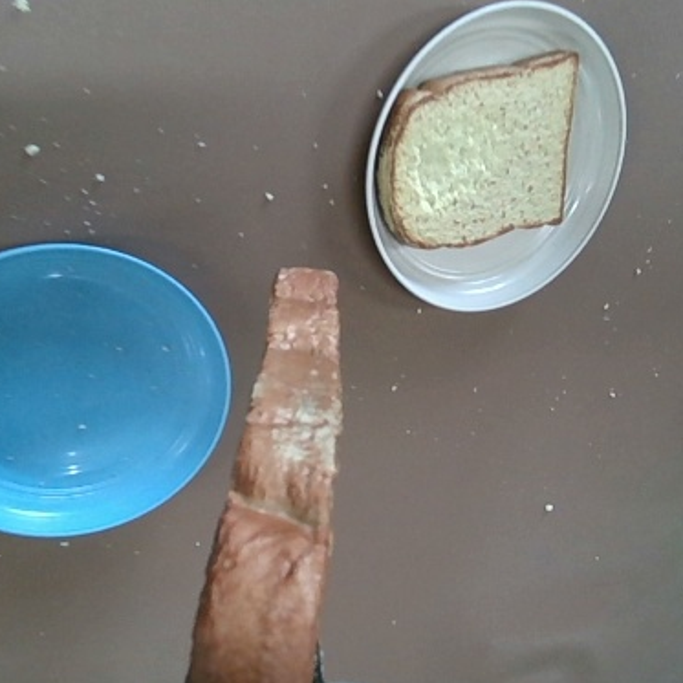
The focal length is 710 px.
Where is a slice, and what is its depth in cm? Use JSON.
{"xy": [475, 151], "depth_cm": 44.7}
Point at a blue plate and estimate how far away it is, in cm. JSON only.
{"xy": [55, 389], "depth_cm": 43.6}
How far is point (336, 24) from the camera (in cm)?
40.2
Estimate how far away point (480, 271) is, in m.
0.507
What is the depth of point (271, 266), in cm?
45.8
